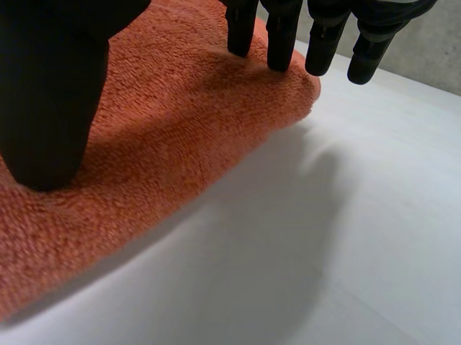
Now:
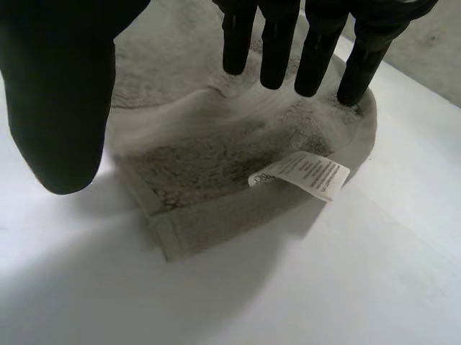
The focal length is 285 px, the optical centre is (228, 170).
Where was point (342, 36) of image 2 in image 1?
[394, 74]
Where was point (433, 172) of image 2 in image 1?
out of view
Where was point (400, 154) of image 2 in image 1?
out of view
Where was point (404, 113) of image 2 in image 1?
out of view
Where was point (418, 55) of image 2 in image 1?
out of view
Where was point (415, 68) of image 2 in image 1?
out of view
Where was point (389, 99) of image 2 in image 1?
out of view
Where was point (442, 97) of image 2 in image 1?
out of view
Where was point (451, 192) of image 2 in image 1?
out of view
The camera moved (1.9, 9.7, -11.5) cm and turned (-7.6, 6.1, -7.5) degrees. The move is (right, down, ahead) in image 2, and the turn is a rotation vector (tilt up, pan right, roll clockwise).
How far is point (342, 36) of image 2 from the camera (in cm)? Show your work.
Match in image 1: (394, 74)
Lens distortion: small
Without the rotation = (394, 74) rotated by (7.6, -6.1, 7.5) degrees = (376, 58)
Parallax in x = 376 - 342 = 34 px
Pixels from centre = 376 - 228 = 148 px
Depth = (focal length * move right - pixels from centre * move ahead) / parallax = (285 * 1.9 - 148 * (-11.5)) / 34 = (541.5 - (-1702)) / 34 = 2243.5 / 34 = 66.0 cm
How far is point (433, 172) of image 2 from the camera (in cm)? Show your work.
Match in image 1: out of view, so can't triangulate
Depth by eye ≈ 27.3 cm
